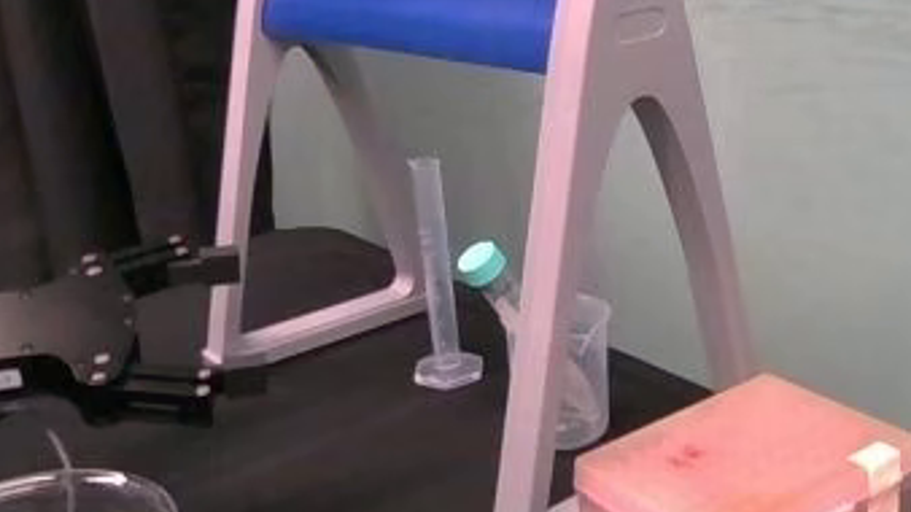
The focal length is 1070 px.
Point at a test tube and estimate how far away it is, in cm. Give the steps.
Location: (451, 367)
Opposite edges: (444, 197), (449, 388)
Apparent span = √((449 - 444)² + (388 - 197)²) = 191 px
Real span ≈ 11.4 cm
Distance = focal length × real span / apparent span = 1070 × 11.4 / 191 = 63.9 cm
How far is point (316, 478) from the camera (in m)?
0.543
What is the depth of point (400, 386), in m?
0.633
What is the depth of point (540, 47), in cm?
42.7
